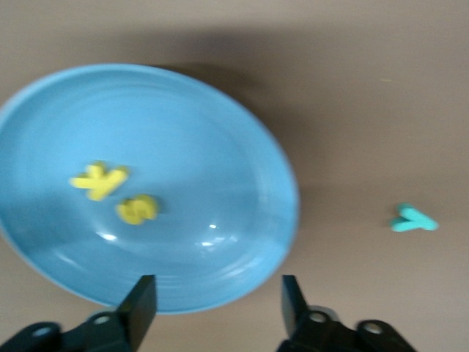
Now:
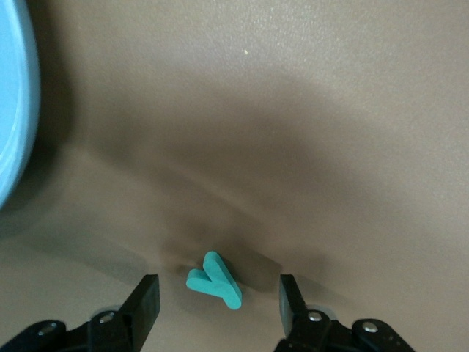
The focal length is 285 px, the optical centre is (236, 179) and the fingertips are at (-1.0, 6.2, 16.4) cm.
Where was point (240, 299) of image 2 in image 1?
[437, 222]
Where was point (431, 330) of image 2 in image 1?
out of view
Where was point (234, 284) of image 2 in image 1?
[427, 215]
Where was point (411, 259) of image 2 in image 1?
out of view
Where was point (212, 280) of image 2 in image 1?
[412, 219]
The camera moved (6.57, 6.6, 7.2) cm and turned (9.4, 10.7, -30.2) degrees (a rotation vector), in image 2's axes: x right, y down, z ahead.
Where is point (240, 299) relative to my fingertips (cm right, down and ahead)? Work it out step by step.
Match in image 1: (437, 222)
Lens distortion: small
With the camera's turn undone = (437, 222) rotated by (-9.4, -10.7, 30.2) degrees = (321, 344)
Parallax in x = 321 - 240 = 81 px
Pixels from centre = 321 - 236 = 85 px
Depth = (focal length * move right - pixels from centre * move ahead) / parallax = (285 * 6.57 - 85 * 7.2) / 81 = (1872.45 - 612) / 81 = 1260.45 / 81 = 15.6 cm
Right of the camera = (x - centre x) * depth / focal length = (240 - 236) * 15.6 / 285 = 0.2 cm
Down from the camera = (y - centre y) * depth / focal length = (299 - 179) * 15.6 / 285 = 6.6 cm
From the fingertips = (right, down, depth) - fingertips = (0.2, 6.6, 15.6) - (-1.0, 6.2, 16.4) = (1.2, 0.4, -0.8) cm
Between the fingers? yes
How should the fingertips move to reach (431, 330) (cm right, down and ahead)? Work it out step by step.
Match in image 1: out of view, so can't triangulate
Estimated depth ~ 16.3 cm
Right of the camera ~ 11.3 cm
Down from the camera ~ 8.7 cm
From the fingertips = (right, down, depth) - fingertips = (11.3, 8.7, 16.3) - (-1.0, 6.2, 16.4) = (12.3, 2.5, -0.1) cm
Between the fingers? no
